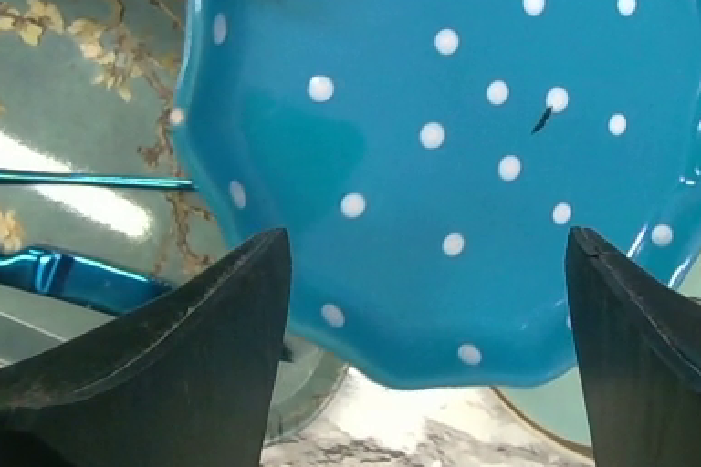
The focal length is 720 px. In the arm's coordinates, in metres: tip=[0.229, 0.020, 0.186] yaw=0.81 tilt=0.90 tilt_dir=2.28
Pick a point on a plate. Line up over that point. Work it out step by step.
Plate: at (510, 51)
Spot straight below the gripper: (406, 221)
Error right in the image ≈ 0.033 m
Error up in the image ≈ 0.052 m
Image right, in the arm's axes = (cos(yaw), sin(yaw)) = (cos(0.81), sin(0.81)) = (0.689, 0.724)
Image up, in the arm's axes = (-sin(yaw), cos(yaw)) = (-0.724, 0.689)
Move = error right × image right + error up × image up = 0.033 × (0.689, 0.724) + 0.052 × (-0.724, 0.689) = (-0.015, 0.060) m
New position = tip + move = (0.229, 0.020) + (-0.015, 0.060) = (0.214, 0.080) m
Distance to move = √((-0.015)² + 0.060²) = 0.062 m
Already lined up (within 0.02 m)? 0.062 ≥ 0.02, so no
